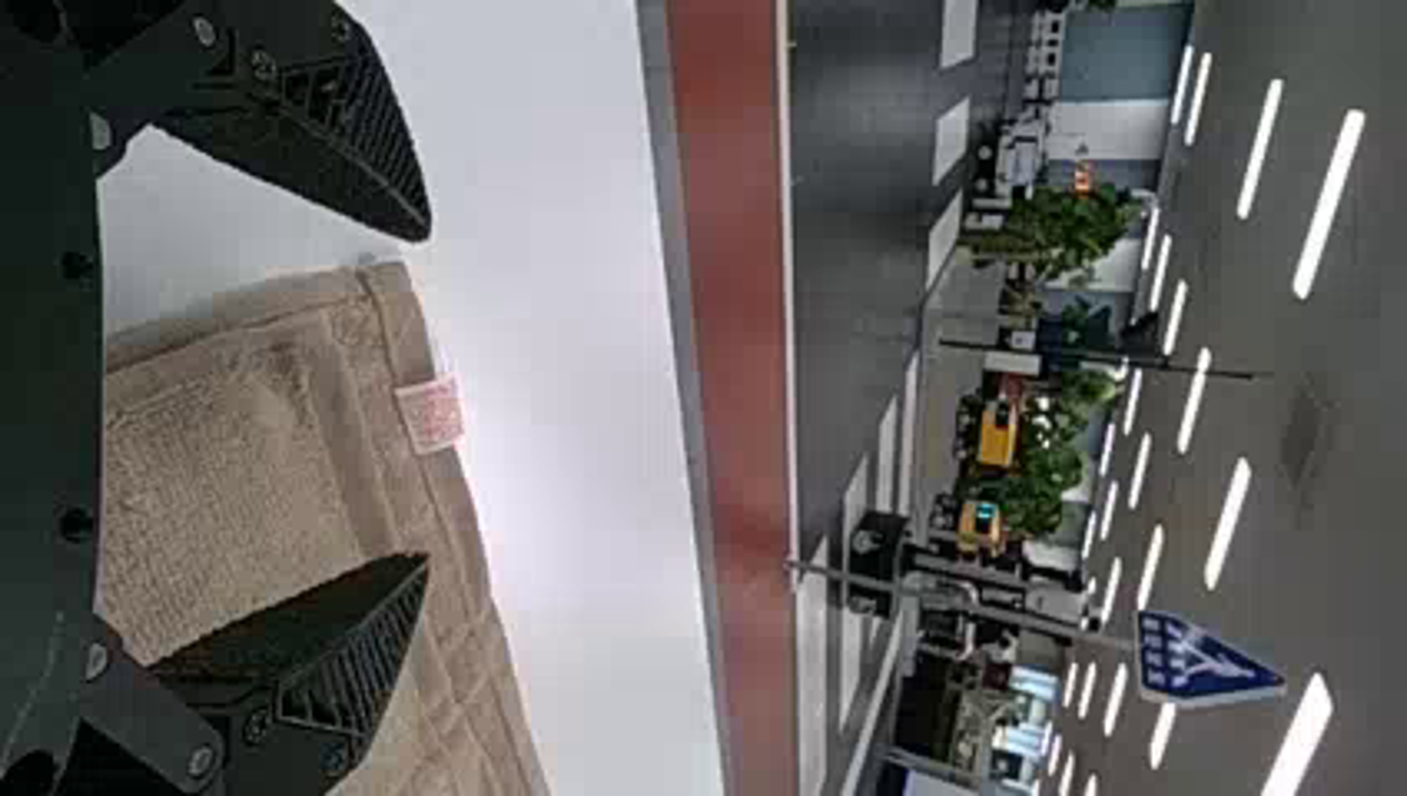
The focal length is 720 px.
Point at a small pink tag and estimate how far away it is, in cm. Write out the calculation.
Location: (433, 412)
Opposite edges: (407, 423), (458, 408)
Span in pixels = sqrt((458 - 407)^2 + (423 - 408)^2) = 53 px
Actual span: about 1.8 cm
Distance = focal length * actual span / span in pixels = 720 * 1.8 / 53 = 24.5 cm
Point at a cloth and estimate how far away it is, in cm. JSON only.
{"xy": [270, 485], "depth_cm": 21.0}
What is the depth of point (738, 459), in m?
2.90
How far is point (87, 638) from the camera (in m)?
0.10
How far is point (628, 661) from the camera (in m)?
0.43
